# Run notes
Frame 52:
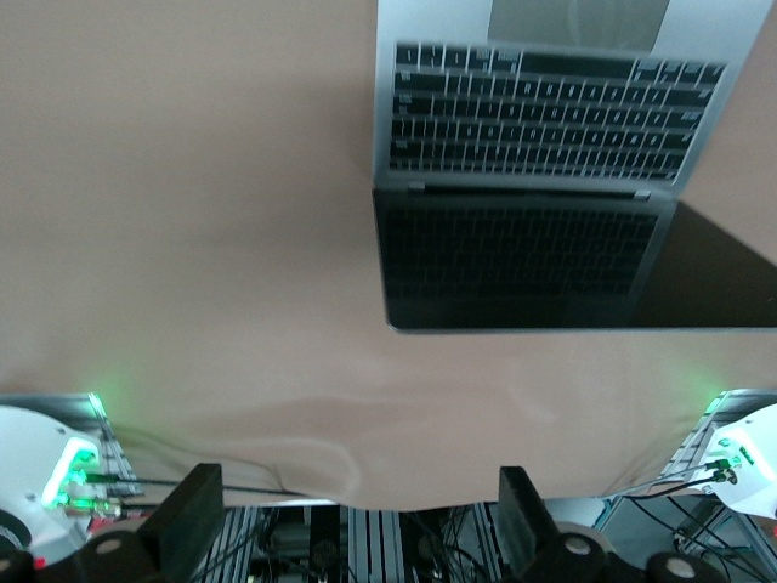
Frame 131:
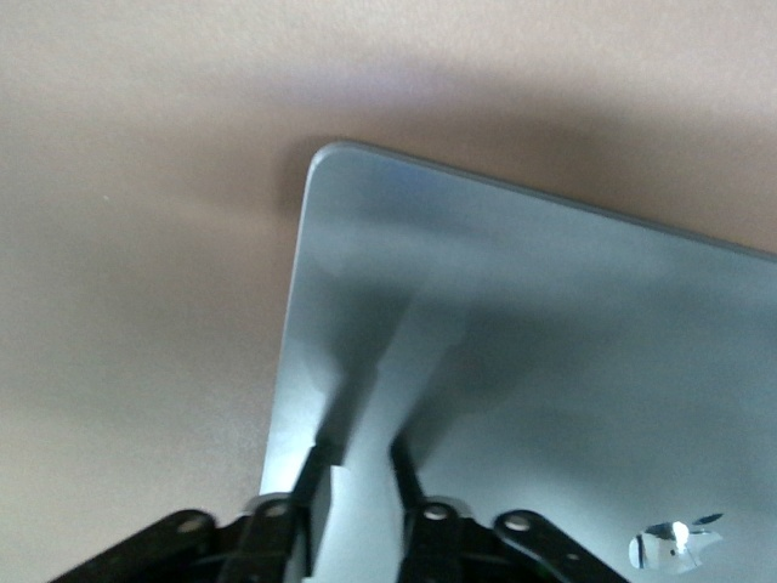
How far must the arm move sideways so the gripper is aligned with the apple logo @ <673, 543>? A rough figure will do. Right by 12 centimeters.
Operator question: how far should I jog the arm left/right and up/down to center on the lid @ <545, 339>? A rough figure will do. Right by 6 centimeters, up by 5 centimeters.
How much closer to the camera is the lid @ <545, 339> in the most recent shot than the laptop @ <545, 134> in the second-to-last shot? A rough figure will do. 27 centimeters.
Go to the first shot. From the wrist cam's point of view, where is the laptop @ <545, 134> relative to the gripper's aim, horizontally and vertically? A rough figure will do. Right by 14 centimeters, up by 18 centimeters.
